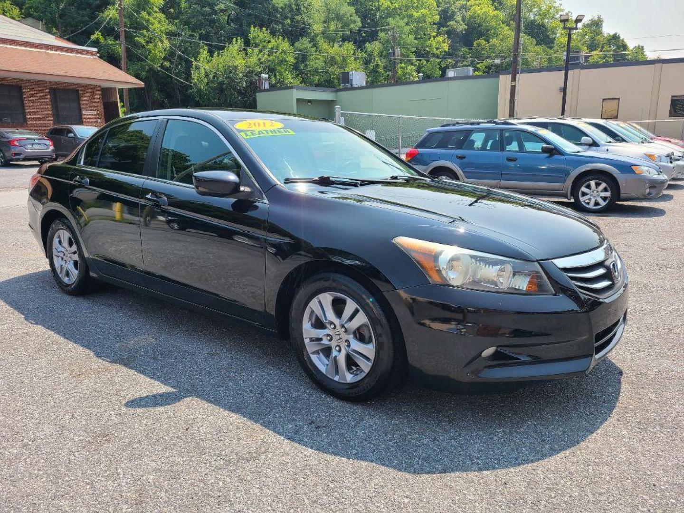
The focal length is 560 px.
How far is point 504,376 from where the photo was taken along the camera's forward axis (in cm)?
274

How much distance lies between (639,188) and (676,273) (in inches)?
183

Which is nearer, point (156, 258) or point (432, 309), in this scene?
point (432, 309)

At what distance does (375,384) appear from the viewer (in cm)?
298

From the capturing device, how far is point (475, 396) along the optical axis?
10.5 ft

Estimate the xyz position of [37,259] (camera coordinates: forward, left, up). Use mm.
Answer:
(6598, 3572, -31)

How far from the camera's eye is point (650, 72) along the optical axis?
2961cm

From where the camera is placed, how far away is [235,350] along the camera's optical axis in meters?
3.92

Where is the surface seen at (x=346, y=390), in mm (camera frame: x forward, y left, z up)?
(3104, -28, -737)

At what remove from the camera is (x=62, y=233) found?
5078 millimetres

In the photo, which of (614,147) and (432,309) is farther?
(614,147)

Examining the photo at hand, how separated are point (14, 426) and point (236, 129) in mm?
2197

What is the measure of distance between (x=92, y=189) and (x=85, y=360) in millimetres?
1574

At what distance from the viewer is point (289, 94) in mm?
38500

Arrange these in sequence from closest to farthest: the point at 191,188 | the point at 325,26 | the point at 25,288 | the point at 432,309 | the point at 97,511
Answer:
1. the point at 97,511
2. the point at 432,309
3. the point at 191,188
4. the point at 25,288
5. the point at 325,26

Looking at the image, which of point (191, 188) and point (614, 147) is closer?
point (191, 188)

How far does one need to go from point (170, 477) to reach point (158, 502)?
167mm

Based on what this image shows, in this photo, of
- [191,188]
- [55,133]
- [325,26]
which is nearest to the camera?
[191,188]

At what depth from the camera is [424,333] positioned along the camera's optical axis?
2779mm

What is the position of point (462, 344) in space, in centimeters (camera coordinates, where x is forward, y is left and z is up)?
(272, -58, -43)

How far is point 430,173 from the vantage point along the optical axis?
11.6 meters

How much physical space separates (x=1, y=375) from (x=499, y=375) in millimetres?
3013

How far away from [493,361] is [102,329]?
9.88 feet
